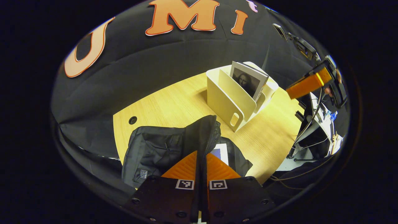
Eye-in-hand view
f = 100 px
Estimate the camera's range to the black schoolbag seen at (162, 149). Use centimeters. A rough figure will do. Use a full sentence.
The distance from the camera to the black schoolbag seen at (162, 149) is 30 cm.
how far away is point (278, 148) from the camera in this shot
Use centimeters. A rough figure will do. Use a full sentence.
The camera is separated from point (278, 148) by 33 cm.
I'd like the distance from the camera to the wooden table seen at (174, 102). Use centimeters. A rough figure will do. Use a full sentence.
The distance from the camera to the wooden table seen at (174, 102) is 50 cm.
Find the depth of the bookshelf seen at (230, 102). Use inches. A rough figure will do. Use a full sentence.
The bookshelf seen at (230, 102) sits 13 in from the camera.
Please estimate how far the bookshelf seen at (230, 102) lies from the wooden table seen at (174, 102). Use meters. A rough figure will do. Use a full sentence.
Between the bookshelf seen at (230, 102) and the wooden table seen at (174, 102), the distance is 0.29 m.
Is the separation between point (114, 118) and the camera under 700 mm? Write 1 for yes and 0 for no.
1
